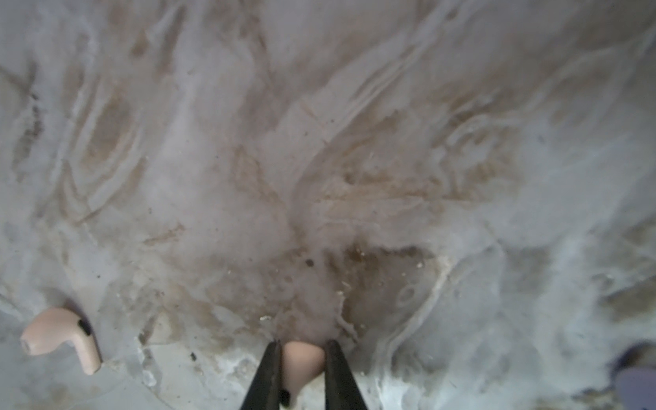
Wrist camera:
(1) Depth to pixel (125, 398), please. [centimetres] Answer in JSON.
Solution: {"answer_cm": 11.5}
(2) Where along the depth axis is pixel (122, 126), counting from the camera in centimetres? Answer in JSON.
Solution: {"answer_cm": 7.9}
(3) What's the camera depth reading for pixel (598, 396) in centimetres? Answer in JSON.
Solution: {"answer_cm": 9.2}
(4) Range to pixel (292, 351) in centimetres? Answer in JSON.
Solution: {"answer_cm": 9.5}
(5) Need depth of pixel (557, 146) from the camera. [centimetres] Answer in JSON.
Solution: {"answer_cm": 7.2}
